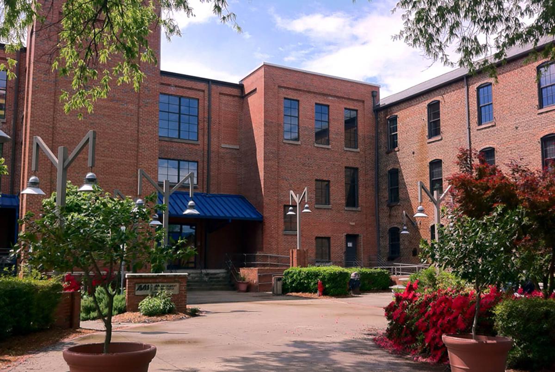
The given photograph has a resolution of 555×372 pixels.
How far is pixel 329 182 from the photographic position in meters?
33.4

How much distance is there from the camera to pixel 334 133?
33.9 metres

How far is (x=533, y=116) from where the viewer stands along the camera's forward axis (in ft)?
82.3

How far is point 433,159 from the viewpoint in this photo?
30328 mm

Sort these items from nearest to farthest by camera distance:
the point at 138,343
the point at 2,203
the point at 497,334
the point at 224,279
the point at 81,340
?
1. the point at 138,343
2. the point at 497,334
3. the point at 81,340
4. the point at 2,203
5. the point at 224,279

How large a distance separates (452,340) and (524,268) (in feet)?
11.2

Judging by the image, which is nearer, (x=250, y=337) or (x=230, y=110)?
(x=250, y=337)

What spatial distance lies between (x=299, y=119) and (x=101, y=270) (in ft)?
50.3

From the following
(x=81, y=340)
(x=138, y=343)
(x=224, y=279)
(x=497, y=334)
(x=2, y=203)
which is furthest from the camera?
(x=224, y=279)

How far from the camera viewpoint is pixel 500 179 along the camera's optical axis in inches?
488

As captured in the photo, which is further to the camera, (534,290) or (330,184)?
(330,184)

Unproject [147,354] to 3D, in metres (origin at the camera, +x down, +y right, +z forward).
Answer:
(1.75, -1.36, 5.75)

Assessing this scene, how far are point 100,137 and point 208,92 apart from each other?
9317 millimetres

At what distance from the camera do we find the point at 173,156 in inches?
1241

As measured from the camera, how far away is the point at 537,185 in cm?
1112

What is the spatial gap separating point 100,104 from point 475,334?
2141 cm

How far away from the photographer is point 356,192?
34.4 m

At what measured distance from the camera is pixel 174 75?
32031mm

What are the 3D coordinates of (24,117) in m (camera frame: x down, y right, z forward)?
(-3.13, -11.63, 25.34)

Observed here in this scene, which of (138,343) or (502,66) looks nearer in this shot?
(138,343)

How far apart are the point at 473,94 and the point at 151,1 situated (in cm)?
2030

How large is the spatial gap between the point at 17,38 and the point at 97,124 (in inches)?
535

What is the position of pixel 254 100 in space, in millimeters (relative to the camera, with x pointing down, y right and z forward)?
(-5061, -1389, 32750)
